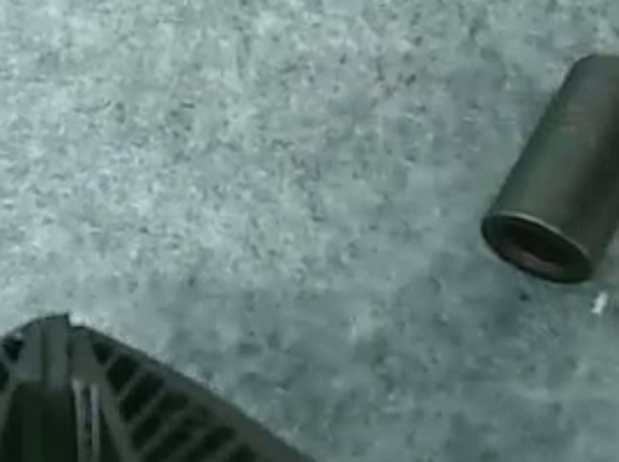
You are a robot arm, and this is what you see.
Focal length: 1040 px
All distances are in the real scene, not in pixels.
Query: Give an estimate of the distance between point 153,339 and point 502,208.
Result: 58 mm
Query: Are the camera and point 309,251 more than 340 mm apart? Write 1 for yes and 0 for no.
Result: 0
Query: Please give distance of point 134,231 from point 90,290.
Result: 13 mm
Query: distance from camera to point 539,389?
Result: 171 mm
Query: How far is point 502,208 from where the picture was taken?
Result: 166 mm
